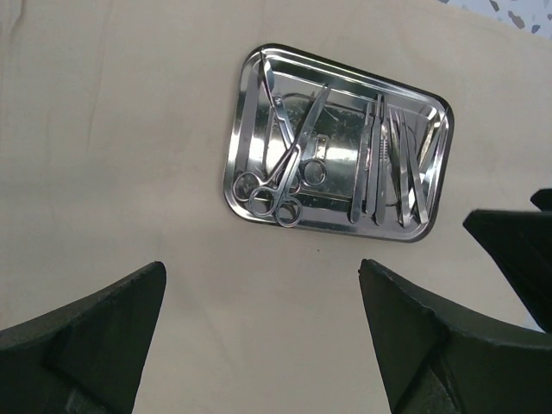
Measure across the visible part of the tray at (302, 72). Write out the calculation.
Physical size ≈ 16.5 cm
Edges: (325, 230), (353, 68)
Size in pixels = √((353 − 325)² + (230 − 68)²) = 164 px
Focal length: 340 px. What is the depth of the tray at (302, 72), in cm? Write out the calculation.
Distance = focal length × physical size ÷ size in pixels = 340 × 16.5 ÷ 164 = 34.2 cm
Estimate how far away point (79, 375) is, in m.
0.083
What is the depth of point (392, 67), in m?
0.357
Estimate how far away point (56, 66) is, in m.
0.261
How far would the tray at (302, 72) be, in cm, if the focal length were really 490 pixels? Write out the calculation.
Distance = focal length × physical size ÷ size in pixels = 490 × 16.5 ÷ 164 = 49.3 cm
